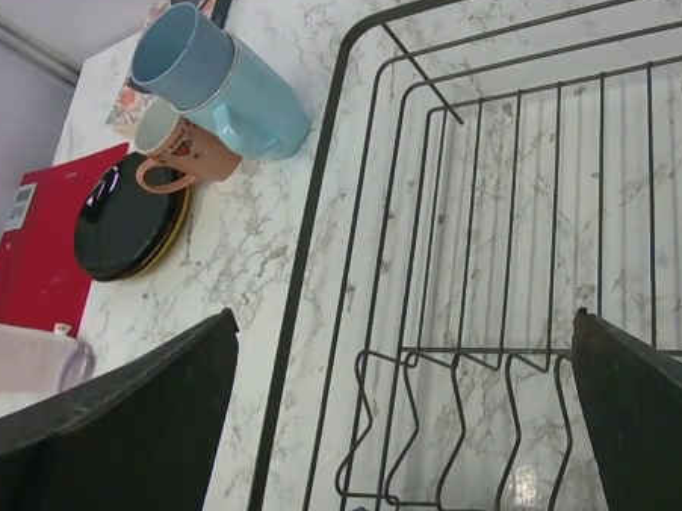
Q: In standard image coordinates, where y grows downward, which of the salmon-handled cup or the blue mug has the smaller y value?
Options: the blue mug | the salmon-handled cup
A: the blue mug
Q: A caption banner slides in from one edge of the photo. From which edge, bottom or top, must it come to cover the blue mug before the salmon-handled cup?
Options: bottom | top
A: top
